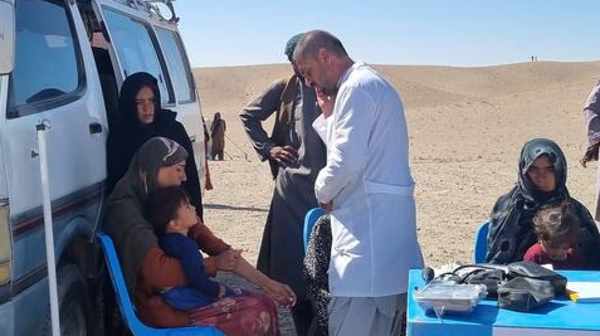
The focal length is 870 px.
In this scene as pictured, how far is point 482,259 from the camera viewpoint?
4343 mm

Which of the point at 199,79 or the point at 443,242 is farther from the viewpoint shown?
the point at 199,79

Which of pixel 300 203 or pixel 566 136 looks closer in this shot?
pixel 300 203

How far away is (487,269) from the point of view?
3.38 metres

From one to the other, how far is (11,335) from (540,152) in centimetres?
249

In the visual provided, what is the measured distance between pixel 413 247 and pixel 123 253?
139cm

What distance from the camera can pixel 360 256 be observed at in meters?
3.85

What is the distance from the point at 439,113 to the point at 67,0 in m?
32.8

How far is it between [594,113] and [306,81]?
4314mm

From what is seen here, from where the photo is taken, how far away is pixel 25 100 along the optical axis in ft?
12.5

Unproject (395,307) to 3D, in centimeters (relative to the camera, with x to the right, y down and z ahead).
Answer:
(43, 62, 395)

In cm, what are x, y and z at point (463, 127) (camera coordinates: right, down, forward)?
(589, -146, 3159)

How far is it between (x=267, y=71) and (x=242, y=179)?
2168 inches

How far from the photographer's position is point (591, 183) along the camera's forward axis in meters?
14.7

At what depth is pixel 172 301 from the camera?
13.8 ft

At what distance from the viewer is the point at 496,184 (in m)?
14.6

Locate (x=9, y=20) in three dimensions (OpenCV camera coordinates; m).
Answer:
(-1.09, -0.55, 3.21)

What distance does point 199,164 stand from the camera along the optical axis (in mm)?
6828

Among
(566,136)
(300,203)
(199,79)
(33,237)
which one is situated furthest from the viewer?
(199,79)

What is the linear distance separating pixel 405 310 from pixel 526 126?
2983 centimetres

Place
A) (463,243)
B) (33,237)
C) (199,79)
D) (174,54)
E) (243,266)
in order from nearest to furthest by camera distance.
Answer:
(33,237) < (243,266) < (174,54) < (463,243) < (199,79)

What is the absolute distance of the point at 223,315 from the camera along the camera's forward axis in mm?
4188

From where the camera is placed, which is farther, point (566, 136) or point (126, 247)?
point (566, 136)
